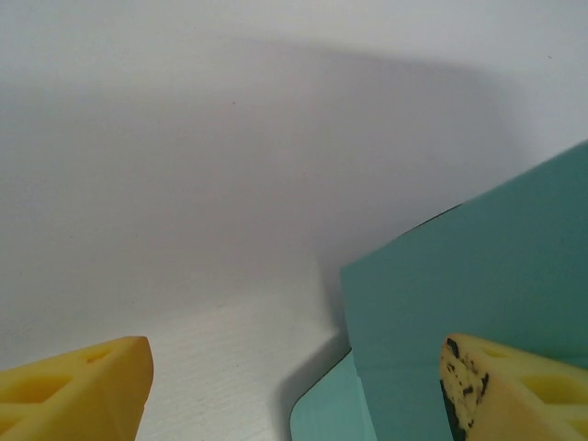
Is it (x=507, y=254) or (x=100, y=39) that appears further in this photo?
(x=100, y=39)

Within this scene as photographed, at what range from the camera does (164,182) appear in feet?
0.49

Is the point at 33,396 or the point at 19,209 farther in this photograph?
the point at 19,209

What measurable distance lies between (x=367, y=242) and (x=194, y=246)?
9.3 centimetres

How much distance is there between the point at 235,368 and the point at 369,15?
0.723ft

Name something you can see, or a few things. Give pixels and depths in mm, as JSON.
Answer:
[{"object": "raised teal panel", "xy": [478, 294], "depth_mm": 97}]

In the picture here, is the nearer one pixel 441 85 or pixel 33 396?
pixel 33 396

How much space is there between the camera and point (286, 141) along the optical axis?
0.18m

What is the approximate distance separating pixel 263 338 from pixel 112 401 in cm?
8.5

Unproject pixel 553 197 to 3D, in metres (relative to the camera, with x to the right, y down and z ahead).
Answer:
(0.059, -0.005, 0.080)

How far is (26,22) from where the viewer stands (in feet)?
0.44

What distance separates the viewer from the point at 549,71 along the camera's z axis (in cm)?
33.7

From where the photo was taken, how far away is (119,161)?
141mm

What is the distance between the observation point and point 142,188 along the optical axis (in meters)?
0.14

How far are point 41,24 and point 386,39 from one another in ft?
0.62

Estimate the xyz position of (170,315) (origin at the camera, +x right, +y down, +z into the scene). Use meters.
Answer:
(-0.047, 0.037, 0.141)

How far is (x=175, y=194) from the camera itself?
15.0cm

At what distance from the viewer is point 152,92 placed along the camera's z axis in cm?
15.2
